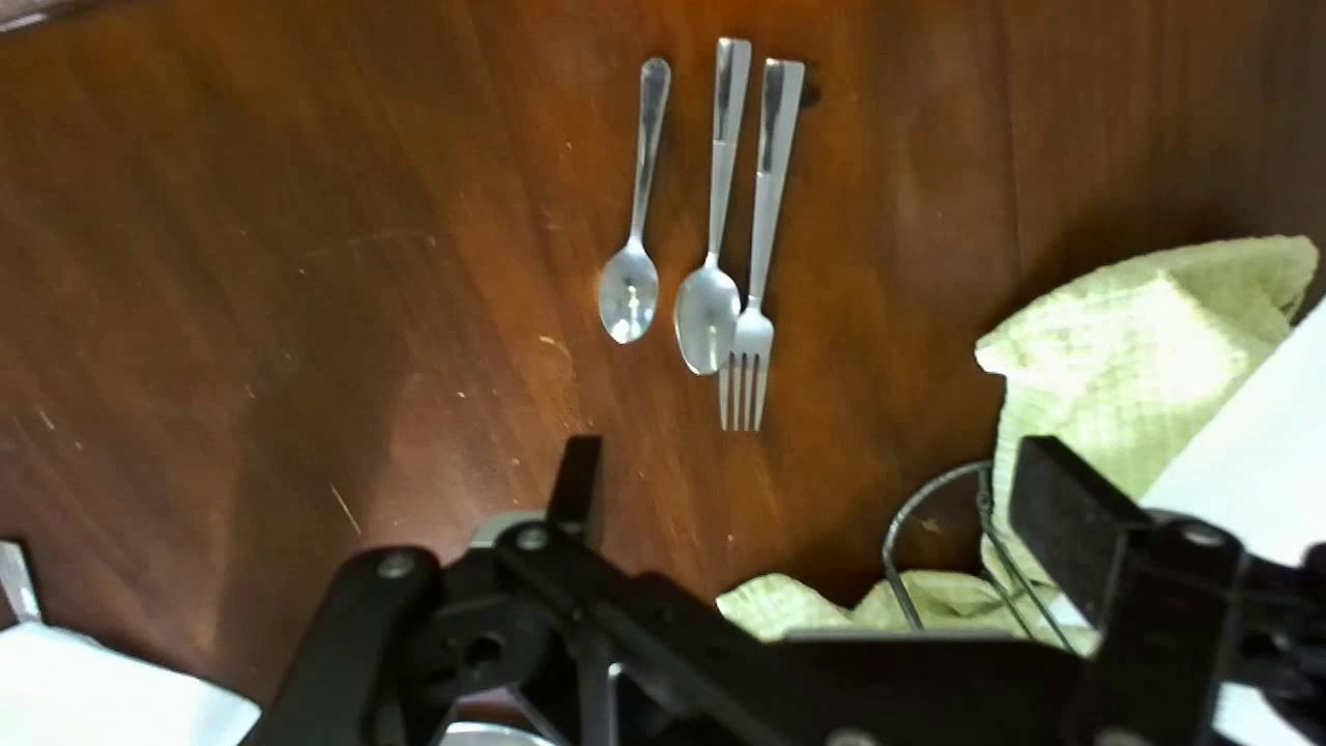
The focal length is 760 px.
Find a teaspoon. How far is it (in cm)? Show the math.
Pixel: (628, 295)
Endpoints: (624, 343), (640, 70)
Size in pixels = √((640 - 624)² + (343 - 70)²) = 273 px
Actual size ≈ 13.8 cm
Depth = focal length × actual size / size in pixels = 760 × 13.8 / 273 = 38.4 cm
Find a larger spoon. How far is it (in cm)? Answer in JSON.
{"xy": [709, 316], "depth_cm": 40.4}
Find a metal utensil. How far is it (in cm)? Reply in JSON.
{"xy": [17, 581], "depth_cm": 45.1}
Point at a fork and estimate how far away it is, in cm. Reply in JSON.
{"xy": [765, 233], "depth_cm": 38.9}
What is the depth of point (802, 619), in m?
0.477
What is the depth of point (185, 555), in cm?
45.4
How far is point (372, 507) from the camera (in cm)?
44.8
